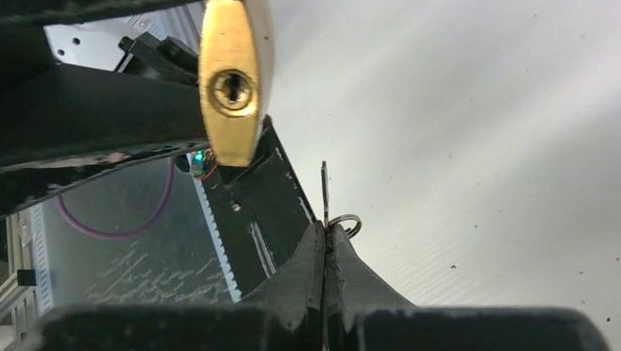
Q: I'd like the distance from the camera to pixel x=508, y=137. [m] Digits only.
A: 0.332
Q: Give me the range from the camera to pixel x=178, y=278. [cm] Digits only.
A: 50.4
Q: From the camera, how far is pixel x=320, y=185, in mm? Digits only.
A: 425
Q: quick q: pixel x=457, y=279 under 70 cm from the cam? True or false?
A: true
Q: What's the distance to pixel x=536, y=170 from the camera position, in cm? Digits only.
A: 31.4
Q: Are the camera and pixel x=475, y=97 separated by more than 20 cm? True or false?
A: true
